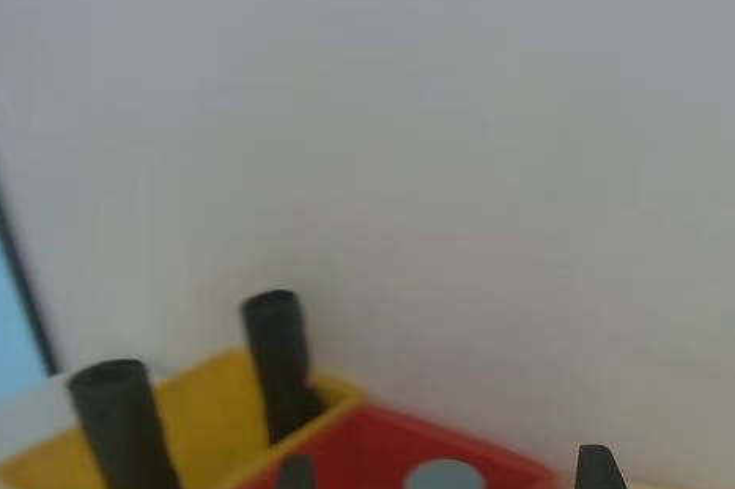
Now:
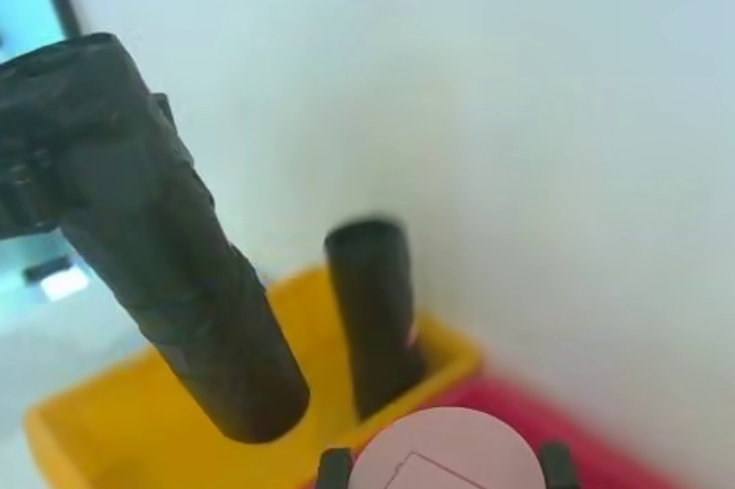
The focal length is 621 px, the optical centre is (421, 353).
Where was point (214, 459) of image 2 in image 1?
out of view
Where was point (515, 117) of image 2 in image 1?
[370, 212]
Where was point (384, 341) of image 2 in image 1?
[289, 381]
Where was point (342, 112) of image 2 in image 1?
[242, 223]
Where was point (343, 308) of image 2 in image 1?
[256, 357]
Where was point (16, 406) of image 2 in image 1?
out of view
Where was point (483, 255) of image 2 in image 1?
[359, 314]
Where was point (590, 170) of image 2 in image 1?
[422, 240]
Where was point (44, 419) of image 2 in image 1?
out of view
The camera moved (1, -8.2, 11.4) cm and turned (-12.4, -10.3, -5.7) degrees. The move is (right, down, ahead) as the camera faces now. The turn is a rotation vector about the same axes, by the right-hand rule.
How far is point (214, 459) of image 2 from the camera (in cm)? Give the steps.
Same point in image 1: out of view, so can't triangulate
Estimated depth ≈ 43.2 cm
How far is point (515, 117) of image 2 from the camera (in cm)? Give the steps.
Same point in image 1: (370, 212)
Lens distortion: small
Without the rotation = (370, 212) rotated by (12.4, 10.3, 5.7) degrees = (505, 61)
Disparity in y = 61 - 117 = -56 px
Pixels from centre = 61 - 353 = -292 px
Depth = (focal length * move down - pixels from centre * move ahead) / disparity = (621 * (-8.2) - (-292) * 11.4) / (-56) = (-5092.2 - (-3328.8)) / (-56) = -1763.4 / (-56) = 31.5 cm
